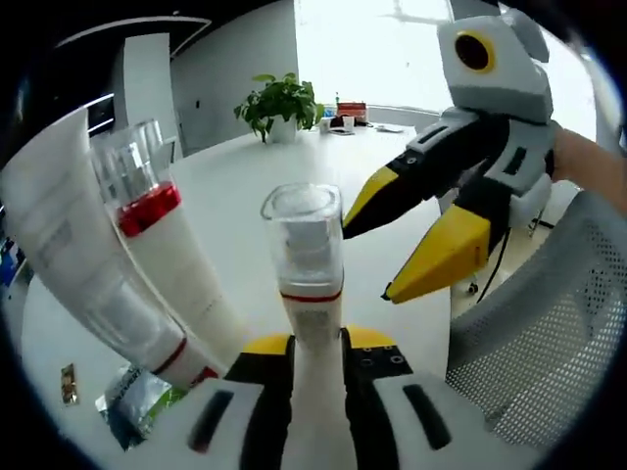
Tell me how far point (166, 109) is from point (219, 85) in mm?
812

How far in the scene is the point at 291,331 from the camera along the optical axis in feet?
0.502

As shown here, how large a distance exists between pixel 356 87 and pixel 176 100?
2884 millimetres

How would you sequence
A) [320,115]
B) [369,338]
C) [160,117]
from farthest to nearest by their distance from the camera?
[160,117]
[320,115]
[369,338]

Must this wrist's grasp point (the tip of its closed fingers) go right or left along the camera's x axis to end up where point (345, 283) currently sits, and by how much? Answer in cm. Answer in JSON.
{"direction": "right", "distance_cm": 2.9}

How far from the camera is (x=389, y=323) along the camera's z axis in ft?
0.497

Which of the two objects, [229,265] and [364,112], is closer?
[229,265]

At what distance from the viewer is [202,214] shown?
327 mm

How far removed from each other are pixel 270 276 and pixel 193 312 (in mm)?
105

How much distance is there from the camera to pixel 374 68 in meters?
1.553

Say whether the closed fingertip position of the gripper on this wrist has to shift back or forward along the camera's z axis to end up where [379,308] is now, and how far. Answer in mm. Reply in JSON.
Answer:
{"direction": "forward", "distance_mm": 40}

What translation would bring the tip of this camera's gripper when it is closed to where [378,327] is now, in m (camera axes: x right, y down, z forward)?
(0.052, 0.025, 0.026)

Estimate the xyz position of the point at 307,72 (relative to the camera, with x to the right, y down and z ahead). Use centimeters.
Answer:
(-11.6, -181.9, 180.6)

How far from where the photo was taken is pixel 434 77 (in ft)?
4.498

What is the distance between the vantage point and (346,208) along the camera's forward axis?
309 mm

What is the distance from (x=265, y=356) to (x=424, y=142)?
14.7 centimetres

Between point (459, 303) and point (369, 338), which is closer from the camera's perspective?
point (369, 338)

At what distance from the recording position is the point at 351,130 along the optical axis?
3.372ft

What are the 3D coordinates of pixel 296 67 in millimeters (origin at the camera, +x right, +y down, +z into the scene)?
(-238, -1886, 1758)

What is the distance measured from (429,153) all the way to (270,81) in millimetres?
958

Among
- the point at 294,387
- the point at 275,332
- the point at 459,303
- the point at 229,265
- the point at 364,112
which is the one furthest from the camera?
the point at 364,112

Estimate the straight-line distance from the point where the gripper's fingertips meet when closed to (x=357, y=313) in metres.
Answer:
0.055

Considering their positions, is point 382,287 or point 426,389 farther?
point 382,287

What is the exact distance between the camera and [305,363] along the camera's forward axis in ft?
0.424

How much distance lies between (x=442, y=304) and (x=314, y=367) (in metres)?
0.125

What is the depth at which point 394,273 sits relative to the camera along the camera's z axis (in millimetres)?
196

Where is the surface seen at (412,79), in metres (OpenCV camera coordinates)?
(0.964, -1.561, 1.483)
